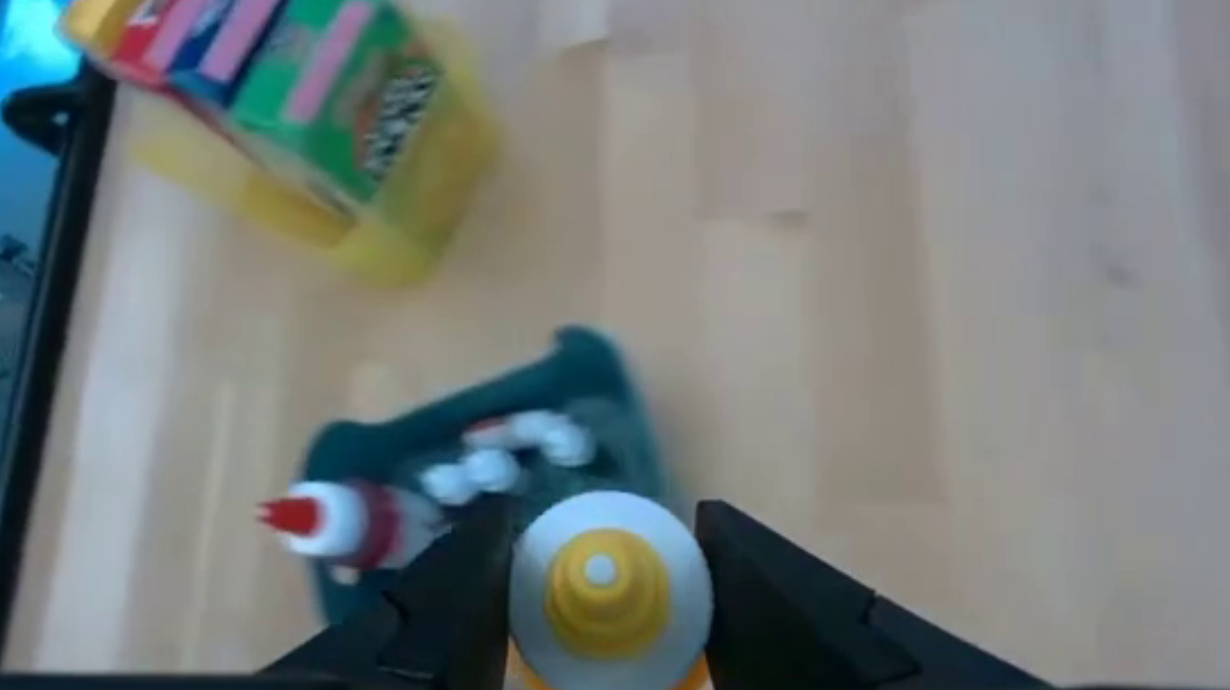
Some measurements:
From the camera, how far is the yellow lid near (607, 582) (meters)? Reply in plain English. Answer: It's roughly 0.09m from the lens.
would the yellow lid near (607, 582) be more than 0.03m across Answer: nope
